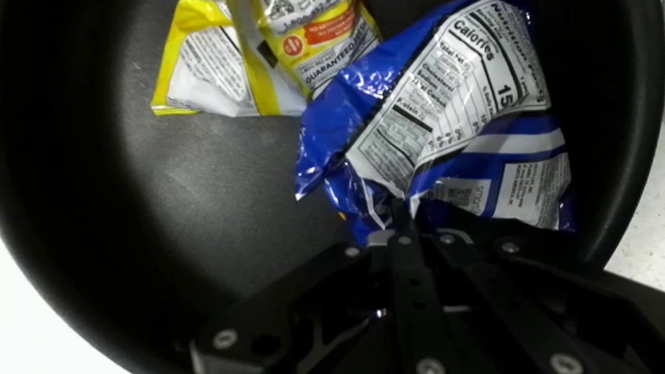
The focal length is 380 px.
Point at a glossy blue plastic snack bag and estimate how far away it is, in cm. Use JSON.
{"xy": [430, 131], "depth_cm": 14.7}
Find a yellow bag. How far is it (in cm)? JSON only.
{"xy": [220, 78], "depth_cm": 16.0}
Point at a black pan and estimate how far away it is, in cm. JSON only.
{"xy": [156, 224], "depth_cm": 21.2}
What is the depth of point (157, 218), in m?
0.212
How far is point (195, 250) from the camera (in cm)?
21.6
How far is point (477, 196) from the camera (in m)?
0.160
